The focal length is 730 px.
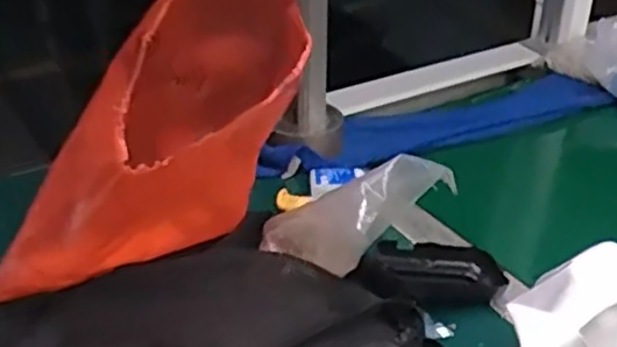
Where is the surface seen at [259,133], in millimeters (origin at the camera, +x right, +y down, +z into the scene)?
(-35, -28, 528)

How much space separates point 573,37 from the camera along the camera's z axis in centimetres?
104.6

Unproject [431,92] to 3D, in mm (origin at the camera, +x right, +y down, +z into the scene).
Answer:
(159, -105, 945)

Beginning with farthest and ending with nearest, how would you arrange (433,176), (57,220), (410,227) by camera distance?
(410,227), (433,176), (57,220)

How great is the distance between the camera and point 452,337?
561 mm

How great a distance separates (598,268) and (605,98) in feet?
1.749

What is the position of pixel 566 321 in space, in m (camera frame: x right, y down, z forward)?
(0.155, 0.089, 0.428)

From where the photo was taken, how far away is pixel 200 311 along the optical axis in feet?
1.666

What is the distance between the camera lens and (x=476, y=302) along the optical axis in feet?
1.929

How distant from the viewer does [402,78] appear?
0.963m

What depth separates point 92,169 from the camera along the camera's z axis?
1.432 ft

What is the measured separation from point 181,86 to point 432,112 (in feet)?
1.203

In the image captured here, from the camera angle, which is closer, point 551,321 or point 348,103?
point 551,321

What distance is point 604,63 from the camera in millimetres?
886

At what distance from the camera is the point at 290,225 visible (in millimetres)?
608

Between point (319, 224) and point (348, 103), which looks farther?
point (348, 103)

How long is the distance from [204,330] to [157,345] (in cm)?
3.2

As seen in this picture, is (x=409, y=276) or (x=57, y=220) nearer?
(x=57, y=220)

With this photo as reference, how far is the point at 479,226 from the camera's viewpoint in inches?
45.22

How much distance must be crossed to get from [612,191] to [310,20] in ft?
1.803

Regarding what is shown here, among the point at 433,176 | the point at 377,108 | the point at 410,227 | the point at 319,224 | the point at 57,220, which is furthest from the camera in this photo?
the point at 377,108

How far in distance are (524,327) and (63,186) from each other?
303mm
